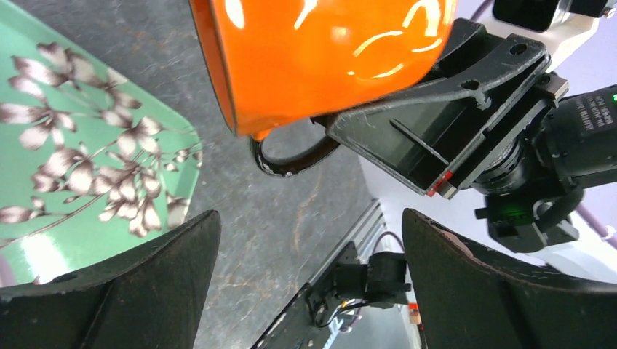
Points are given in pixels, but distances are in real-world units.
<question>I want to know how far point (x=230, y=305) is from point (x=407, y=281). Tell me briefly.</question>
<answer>Roughly 28.4 cm.</answer>
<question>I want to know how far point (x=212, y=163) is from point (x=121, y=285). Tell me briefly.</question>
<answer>Roughly 34.7 cm.</answer>
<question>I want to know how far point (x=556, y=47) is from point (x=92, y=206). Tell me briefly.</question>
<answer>Roughly 36.8 cm.</answer>
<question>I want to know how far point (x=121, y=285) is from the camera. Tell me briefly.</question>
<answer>Roughly 7.1 cm.</answer>
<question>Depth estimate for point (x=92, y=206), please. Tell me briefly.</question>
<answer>Somewhere near 27.8 cm.</answer>
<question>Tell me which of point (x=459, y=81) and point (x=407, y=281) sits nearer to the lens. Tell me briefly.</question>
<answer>The closer one is point (x=459, y=81).</answer>
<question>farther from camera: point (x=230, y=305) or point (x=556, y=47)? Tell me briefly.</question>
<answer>Point (x=230, y=305) is further.</answer>
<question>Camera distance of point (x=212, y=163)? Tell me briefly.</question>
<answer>It's 40.5 cm away.</answer>
